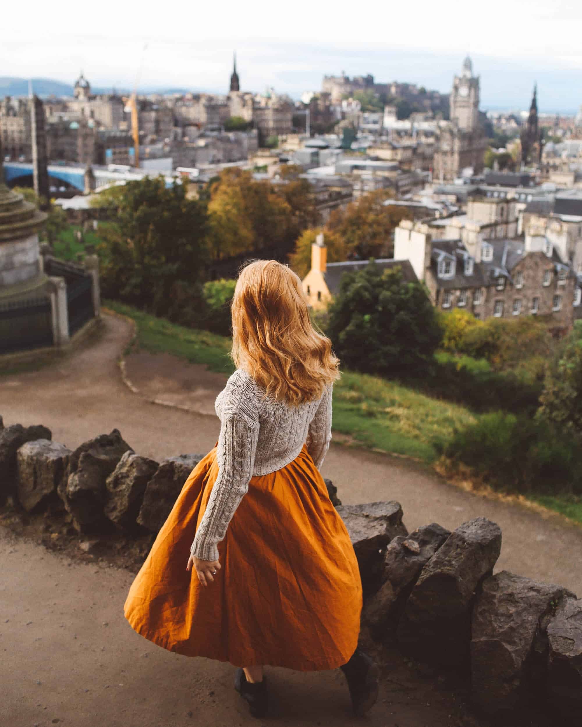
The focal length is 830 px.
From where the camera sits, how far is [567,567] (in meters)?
7.57

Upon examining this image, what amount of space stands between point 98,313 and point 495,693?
565 inches

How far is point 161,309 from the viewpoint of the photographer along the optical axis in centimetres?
2511

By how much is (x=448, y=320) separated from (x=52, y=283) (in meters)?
28.3

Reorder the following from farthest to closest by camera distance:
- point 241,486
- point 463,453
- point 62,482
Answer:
1. point 463,453
2. point 62,482
3. point 241,486

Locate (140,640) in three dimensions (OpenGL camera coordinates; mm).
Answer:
(-924, -1702, -5074)

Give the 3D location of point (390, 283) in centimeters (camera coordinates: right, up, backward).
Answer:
(327, 264, -2723)

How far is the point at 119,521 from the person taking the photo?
6.15 m

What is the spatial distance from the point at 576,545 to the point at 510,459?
1707mm

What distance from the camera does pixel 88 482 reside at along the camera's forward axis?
6.20 metres

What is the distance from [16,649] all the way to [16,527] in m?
1.83

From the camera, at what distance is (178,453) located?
9852mm

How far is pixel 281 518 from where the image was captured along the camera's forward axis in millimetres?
3963

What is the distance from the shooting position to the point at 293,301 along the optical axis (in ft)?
12.3

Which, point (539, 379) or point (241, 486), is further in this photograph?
point (539, 379)

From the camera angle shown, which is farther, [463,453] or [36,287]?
[36,287]

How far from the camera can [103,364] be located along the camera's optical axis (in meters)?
14.3

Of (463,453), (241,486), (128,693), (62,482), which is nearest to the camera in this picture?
(241,486)

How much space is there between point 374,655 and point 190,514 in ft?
5.47

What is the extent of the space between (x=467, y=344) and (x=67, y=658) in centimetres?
3568

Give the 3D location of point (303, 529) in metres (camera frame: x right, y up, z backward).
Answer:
(0.06, -0.80, -3.99)

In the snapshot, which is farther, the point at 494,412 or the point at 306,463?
the point at 494,412

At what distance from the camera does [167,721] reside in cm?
430
